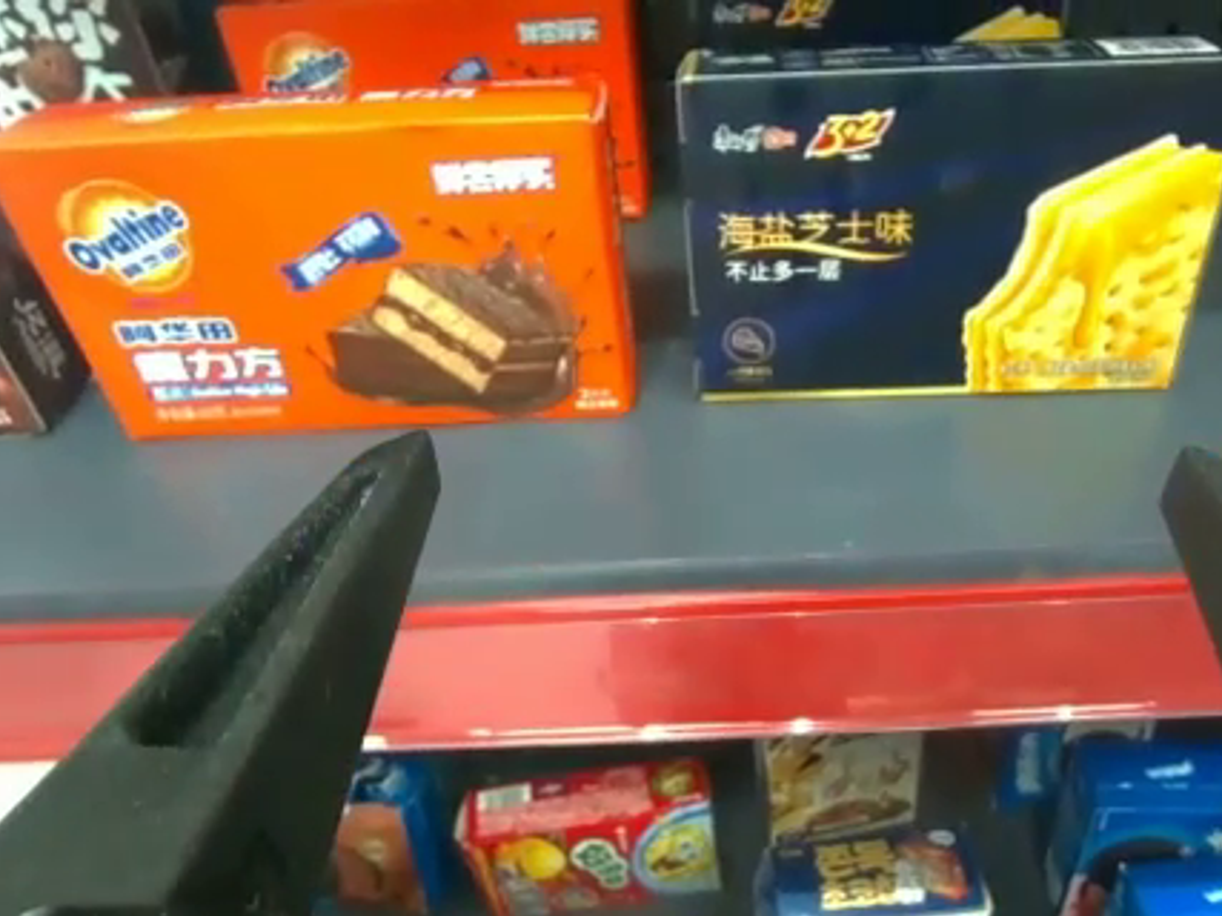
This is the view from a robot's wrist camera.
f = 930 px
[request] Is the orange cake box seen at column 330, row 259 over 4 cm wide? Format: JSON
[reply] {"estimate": true}
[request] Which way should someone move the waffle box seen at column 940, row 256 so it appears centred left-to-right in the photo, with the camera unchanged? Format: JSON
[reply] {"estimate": "left"}
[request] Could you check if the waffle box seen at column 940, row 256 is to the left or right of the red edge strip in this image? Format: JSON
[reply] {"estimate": "right"}
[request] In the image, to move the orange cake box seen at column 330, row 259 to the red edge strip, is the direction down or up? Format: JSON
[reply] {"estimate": "down"}
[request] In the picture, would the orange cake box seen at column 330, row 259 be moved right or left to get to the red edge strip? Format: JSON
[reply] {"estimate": "right"}
